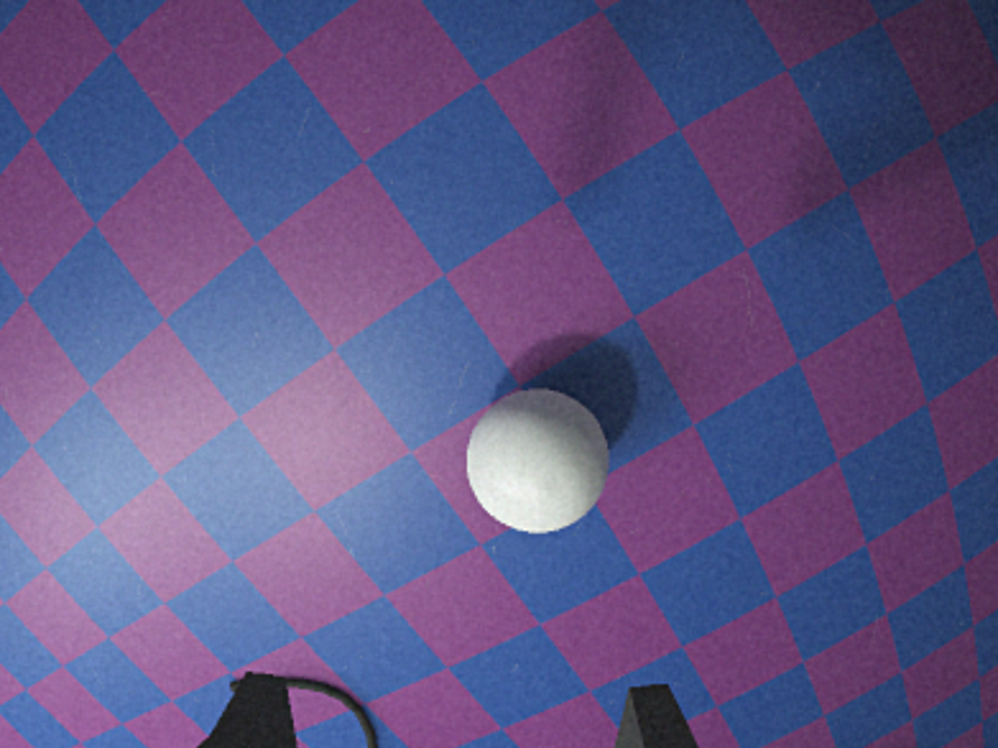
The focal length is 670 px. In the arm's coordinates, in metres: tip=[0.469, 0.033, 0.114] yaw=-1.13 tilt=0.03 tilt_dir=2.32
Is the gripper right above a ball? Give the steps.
Ball: pixel (537, 460)
Spot straight below the gripper: (474, 456)
Offset right in the picture ≈ 0.020 m
Offset up in the picture ≈ 0.006 m
Picture right, in the arm's axes = (cos(yaw), sin(yaw)) = (cos(-1.13), sin(-1.13)) = (0.427, -0.904)
Picture up, in the arm's axes = (-sin(yaw), cos(yaw)) = (0.904, 0.427)
Move = offset right × picture right + offset up × picture up = 0.020 × (0.427, -0.904) + 0.006 × (0.904, 0.427) = (0.014, -0.016) m
Target = tip + move = (0.469, 0.033) + (0.014, -0.016) = (0.483, 0.017) m
Length of the move = √(0.014² + (-0.016)²) = 0.021 m
Lined up (within 0.02 m)? 0.021 ≥ 0.02, so no
